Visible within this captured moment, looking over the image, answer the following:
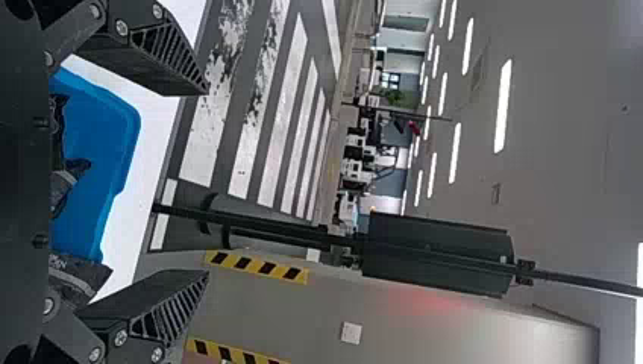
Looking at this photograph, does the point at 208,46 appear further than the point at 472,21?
No

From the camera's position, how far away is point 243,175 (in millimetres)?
2955

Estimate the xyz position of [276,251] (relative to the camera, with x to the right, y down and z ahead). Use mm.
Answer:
(-669, 948, 4424)

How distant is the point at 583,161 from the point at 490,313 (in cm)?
142.4

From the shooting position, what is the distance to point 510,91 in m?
4.399

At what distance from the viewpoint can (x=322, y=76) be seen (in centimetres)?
557.1

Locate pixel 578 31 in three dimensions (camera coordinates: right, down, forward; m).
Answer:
(2.279, -1.353, 2.953)

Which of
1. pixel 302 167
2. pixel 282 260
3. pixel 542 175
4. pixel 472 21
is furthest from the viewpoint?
pixel 472 21

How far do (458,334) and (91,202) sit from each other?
2327 mm

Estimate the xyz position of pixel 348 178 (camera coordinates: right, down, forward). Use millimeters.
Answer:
(646, -68, 9979)

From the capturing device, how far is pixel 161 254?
76.58 inches

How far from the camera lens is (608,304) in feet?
6.699

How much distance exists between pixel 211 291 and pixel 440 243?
66.11 inches

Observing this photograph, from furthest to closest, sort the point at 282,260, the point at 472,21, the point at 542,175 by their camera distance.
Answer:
the point at 472,21 → the point at 542,175 → the point at 282,260

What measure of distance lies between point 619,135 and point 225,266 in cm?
288.0

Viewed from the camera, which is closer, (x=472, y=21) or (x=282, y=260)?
(x=282, y=260)

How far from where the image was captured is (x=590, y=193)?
2.396 m

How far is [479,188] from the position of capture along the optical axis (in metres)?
4.990

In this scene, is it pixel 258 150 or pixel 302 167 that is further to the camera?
pixel 302 167

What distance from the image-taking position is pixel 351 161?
9.866 m

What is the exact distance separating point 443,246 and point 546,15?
11.800ft

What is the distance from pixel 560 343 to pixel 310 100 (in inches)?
158.43

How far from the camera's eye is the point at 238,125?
2697mm
